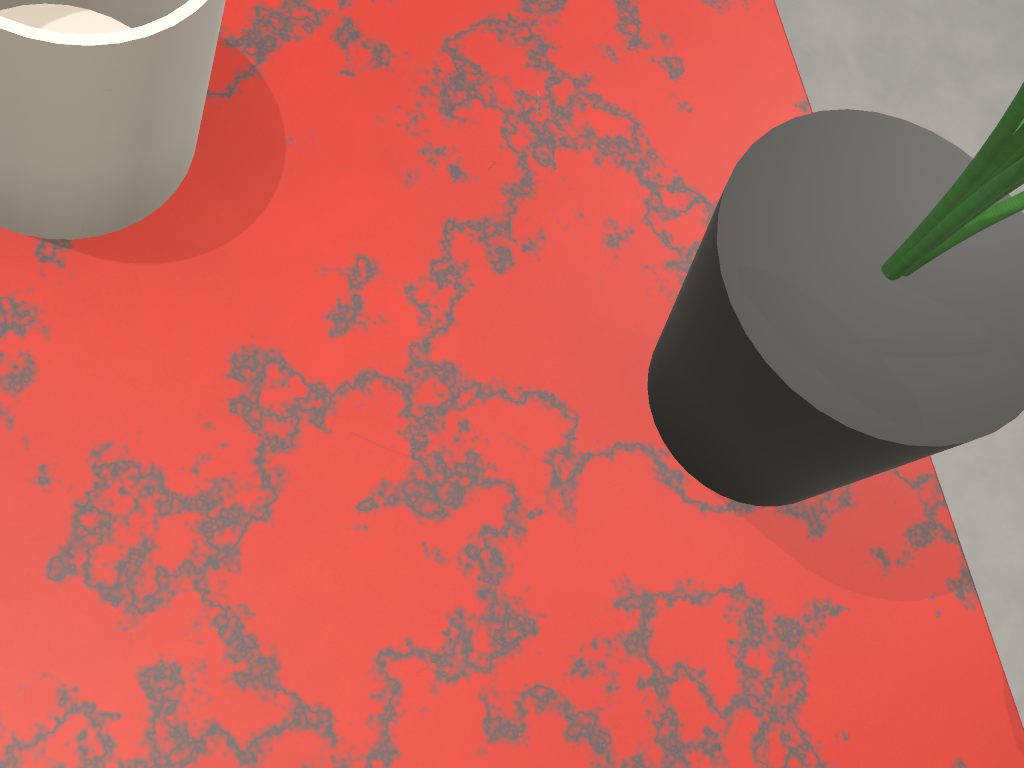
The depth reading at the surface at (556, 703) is 41.9 cm.
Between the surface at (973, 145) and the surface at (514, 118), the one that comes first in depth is the surface at (514, 118).
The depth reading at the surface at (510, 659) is 42.0 cm.
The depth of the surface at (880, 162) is 41.2 cm.
